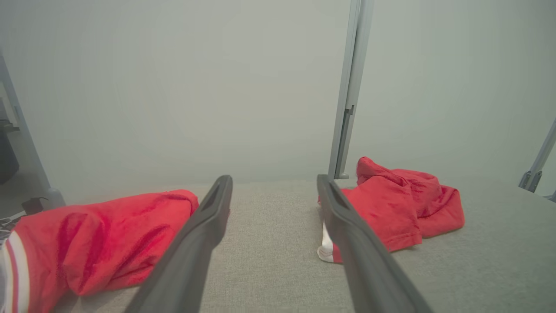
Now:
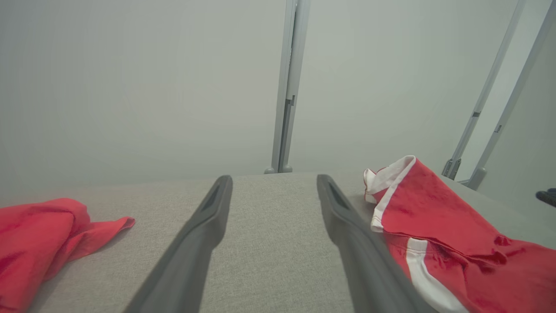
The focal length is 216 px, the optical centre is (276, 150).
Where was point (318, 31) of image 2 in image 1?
[378, 41]
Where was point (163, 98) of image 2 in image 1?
[237, 110]
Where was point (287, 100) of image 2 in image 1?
[346, 109]
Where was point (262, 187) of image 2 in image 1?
hidden
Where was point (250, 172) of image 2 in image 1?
[308, 178]
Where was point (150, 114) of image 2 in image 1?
[225, 124]
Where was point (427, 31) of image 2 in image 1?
[497, 33]
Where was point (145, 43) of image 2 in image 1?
[225, 64]
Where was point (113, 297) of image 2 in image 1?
[226, 267]
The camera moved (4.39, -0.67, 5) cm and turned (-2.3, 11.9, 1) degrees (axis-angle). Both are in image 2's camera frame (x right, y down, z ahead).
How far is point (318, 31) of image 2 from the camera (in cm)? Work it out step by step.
In image 1: (378, 41)
Lens distortion: small
Corrected for the turn = (378, 41) rotated by (2.3, -11.9, -1) degrees = (327, 37)
Shift in x = 327 - 318 = 9 px, too small to triangulate
Depth ≈ 66.7 cm
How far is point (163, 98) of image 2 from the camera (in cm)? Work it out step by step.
In image 1: (237, 110)
Lens distortion: small
Corrected for the turn = (237, 110) rotated by (2.3, -11.9, -1) degrees = (187, 99)
Shift in x = 187 - 163 = 24 px
Pixels from centre = 187 - 276 = -89 px
Depth = (focal length · move right - pixels from centre · move ahead) / shift = (216 · 4.39 - (-89) · 5) / 24 = (948.24 - (-445)) / 24 = 1393.24 / 24 = 58.1 cm
